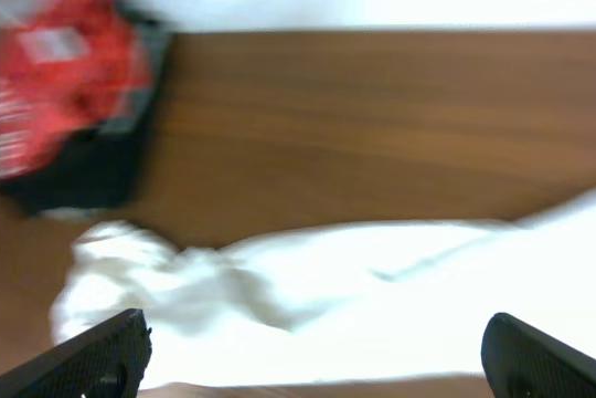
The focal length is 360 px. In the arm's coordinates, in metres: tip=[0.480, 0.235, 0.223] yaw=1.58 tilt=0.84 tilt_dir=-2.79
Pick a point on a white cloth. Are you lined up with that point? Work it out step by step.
White cloth: at (364, 300)
Going straight down, the gripper lands at: (412, 329)
Error right in the picture ≈ -0.040 m
Error up in the picture ≈ 0.024 m
Picture right, in the arm's axes = (cos(yaw), sin(yaw)) = (cos(1.58), sin(1.58)) = (-0.009, 1.000)
Picture up, in the arm's axes = (-sin(yaw), cos(yaw)) = (-1.000, -0.009)
Move = error right × picture right + error up × picture up = -0.040 × (-0.009, 1.000) + 0.024 × (-1.000, -0.009) = (-0.024, -0.040) m
Target = tip + move = (0.480, 0.235) + (-0.024, -0.040) = (0.456, 0.195) m
Distance to move = √((-0.024)² + (-0.040)²) = 0.047 m
Lined up (within 0.02 m)? 0.047 ≥ 0.02, so no
